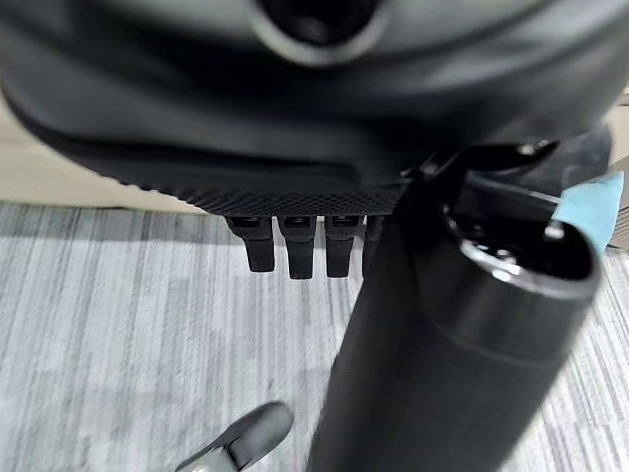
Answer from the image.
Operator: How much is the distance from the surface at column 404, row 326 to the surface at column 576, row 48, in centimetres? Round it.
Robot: 6
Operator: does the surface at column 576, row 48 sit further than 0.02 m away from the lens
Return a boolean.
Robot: true
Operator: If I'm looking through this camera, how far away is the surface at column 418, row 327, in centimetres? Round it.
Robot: 6
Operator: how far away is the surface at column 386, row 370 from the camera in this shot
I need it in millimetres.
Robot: 67
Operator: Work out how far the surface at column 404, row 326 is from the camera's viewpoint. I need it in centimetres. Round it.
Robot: 6
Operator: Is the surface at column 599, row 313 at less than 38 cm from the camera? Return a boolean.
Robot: false
